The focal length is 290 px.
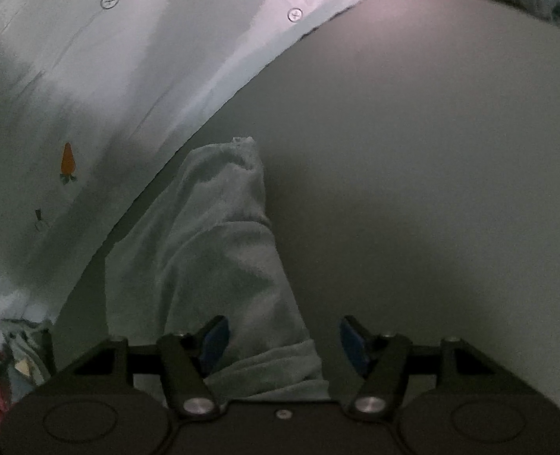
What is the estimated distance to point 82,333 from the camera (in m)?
0.470

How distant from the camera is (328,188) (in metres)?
0.274

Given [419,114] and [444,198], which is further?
[419,114]

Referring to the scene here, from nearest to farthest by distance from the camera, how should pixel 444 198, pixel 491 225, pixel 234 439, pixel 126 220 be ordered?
pixel 234 439 → pixel 491 225 → pixel 444 198 → pixel 126 220

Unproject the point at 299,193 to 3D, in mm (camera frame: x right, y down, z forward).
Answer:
(20, -34, 291)

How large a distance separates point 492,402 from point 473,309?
0.144 m

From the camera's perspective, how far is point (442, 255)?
189 millimetres

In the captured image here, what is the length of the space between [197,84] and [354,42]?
0.840 ft

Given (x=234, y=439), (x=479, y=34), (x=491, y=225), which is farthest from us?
(x=479, y=34)

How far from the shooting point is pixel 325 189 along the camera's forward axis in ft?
0.901

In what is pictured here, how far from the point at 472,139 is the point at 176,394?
270mm

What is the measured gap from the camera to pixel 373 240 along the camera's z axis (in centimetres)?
22.6

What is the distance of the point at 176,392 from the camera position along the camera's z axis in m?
0.056

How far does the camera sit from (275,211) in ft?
0.979

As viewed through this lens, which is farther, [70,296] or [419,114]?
[70,296]

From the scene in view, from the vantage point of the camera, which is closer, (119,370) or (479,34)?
(119,370)

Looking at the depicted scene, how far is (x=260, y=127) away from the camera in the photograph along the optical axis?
1.242ft

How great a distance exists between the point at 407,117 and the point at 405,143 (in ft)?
0.113

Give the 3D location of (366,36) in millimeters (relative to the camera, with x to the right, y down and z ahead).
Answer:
(124, -284, 349)

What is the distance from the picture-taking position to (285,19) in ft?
1.379

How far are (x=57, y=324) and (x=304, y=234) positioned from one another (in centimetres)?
67.9

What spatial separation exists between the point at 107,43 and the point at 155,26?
75 mm

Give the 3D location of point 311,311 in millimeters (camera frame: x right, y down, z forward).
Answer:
(26, 68, 229)
